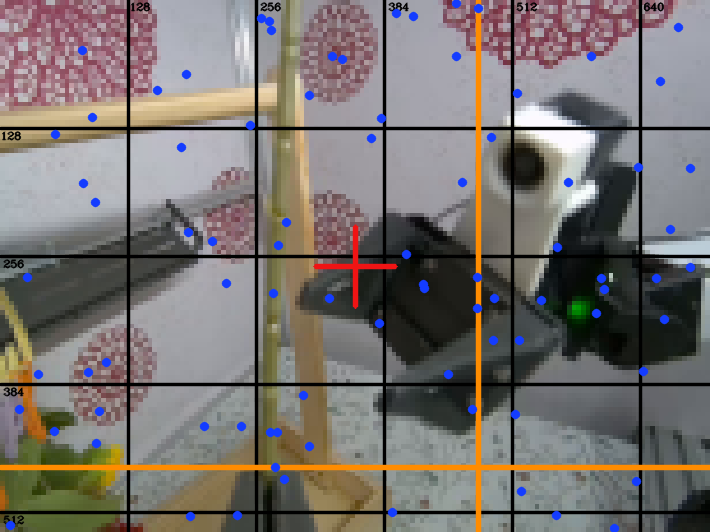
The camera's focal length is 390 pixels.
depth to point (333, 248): 0.941 m
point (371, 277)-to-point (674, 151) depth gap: 0.428 m
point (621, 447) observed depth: 0.729 m
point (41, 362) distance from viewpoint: 0.524 m
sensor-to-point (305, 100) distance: 0.848 m
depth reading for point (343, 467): 0.614 m
